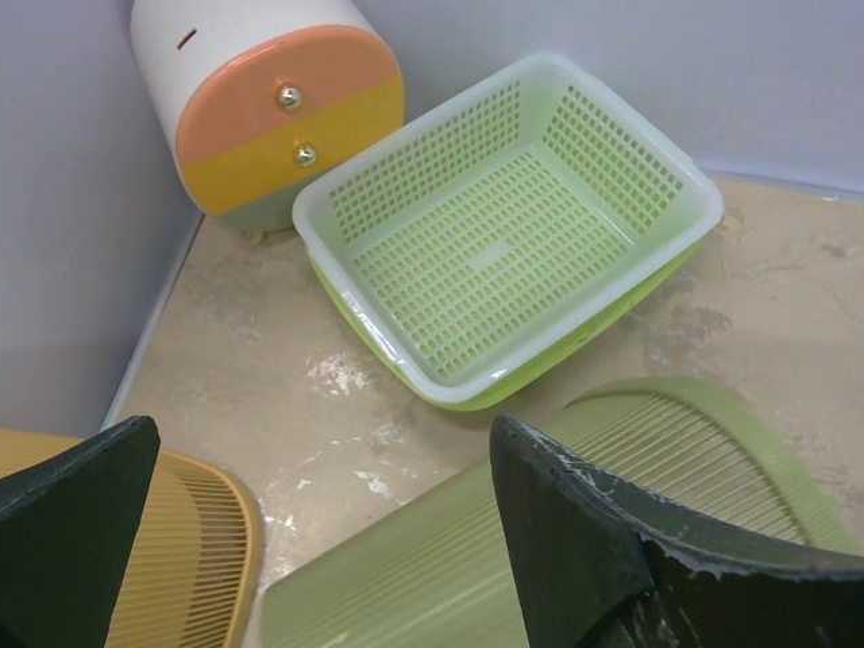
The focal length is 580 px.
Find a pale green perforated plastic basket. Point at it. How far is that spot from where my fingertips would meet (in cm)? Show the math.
Where the fingertips would meet: at (326, 424), depth ~ 14.8 cm
Pale green perforated plastic basket: at (510, 230), depth ~ 66.0 cm
Forward = object depth - fingertip depth = 66.0 - 14.8 = 51.2 cm
Right of the fingertips ~ 18.5 cm
Down from the fingertips ~ -13.8 cm
Distance = sqrt(forward**2 + right**2 + down**2) = sqrt(51.2**2 + 18.5**2 + (-13.8)**2) = 56.2 cm
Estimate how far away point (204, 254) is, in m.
0.69
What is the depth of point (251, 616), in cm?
53.4
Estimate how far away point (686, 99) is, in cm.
61.6
